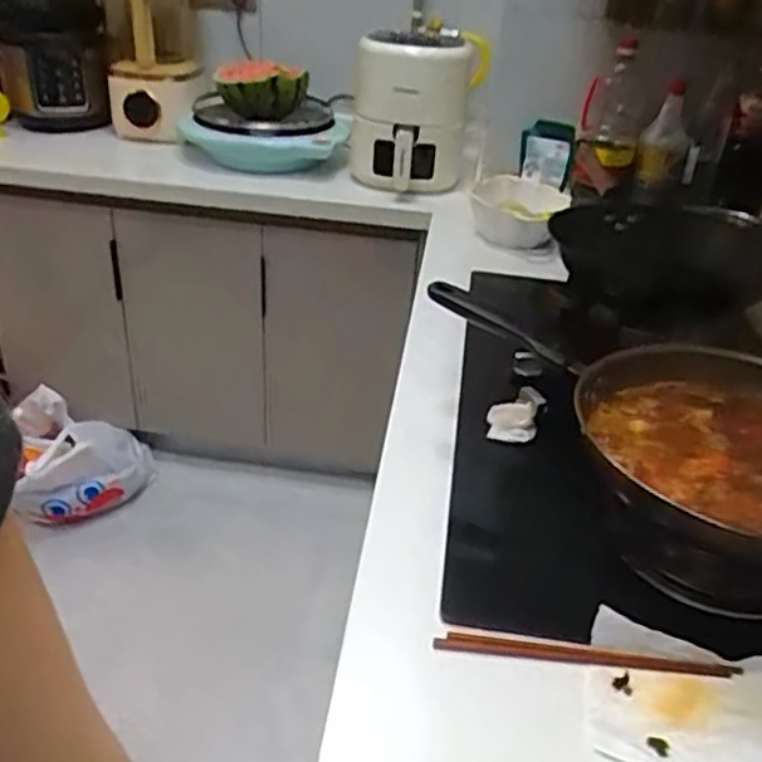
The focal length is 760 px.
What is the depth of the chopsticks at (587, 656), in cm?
64.9
